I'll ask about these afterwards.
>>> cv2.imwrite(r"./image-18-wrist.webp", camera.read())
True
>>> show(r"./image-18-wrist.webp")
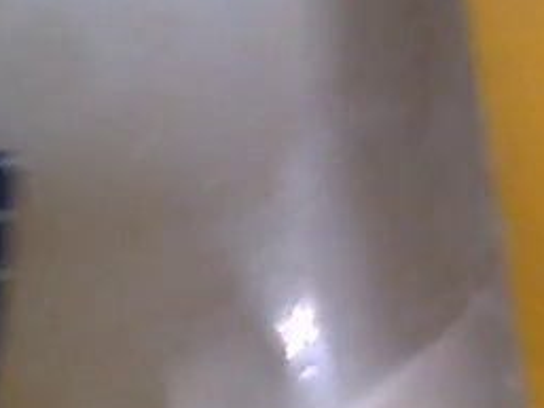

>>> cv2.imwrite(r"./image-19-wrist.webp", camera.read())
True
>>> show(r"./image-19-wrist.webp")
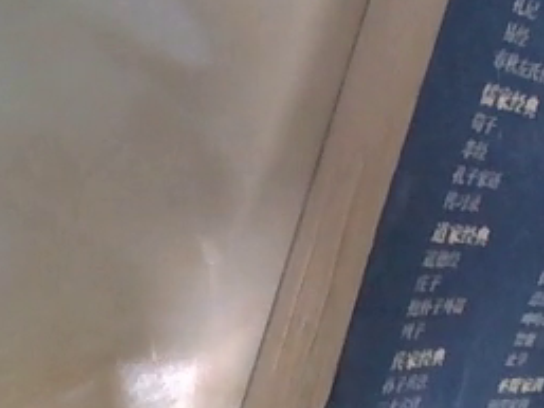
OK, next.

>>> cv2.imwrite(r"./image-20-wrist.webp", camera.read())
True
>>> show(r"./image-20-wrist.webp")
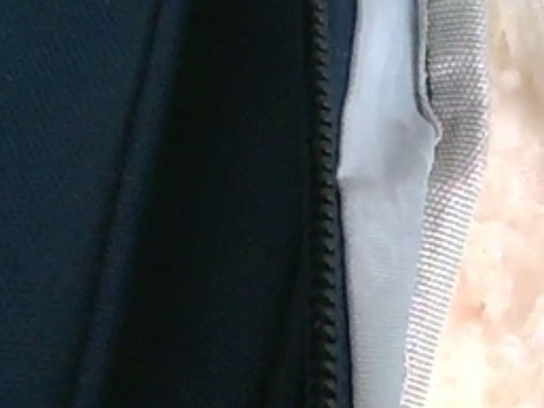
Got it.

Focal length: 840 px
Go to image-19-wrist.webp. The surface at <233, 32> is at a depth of 8.9 cm.
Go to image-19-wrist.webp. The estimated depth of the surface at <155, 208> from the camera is 9.1 cm.
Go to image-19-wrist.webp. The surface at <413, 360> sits 10.4 cm from the camera.
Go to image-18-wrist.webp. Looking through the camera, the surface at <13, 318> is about 8.6 cm away.
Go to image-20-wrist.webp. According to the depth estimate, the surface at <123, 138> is 10.8 cm from the camera.
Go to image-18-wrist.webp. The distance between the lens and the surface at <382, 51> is 9.9 cm.
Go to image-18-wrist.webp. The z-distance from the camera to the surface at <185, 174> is 9.2 cm.
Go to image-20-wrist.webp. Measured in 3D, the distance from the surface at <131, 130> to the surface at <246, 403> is 3.7 cm.
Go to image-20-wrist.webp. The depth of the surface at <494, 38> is 45.2 cm.
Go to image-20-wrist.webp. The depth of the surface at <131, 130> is 10.8 cm.
